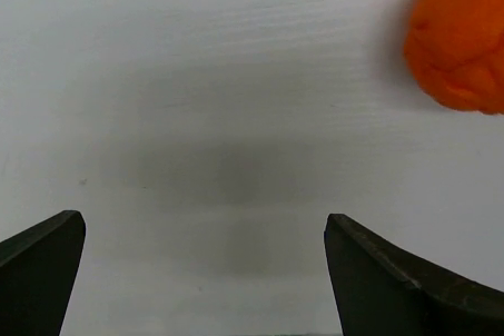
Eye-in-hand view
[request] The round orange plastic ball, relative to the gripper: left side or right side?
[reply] Right.
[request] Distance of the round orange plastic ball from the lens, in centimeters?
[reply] 15.1 centimeters.
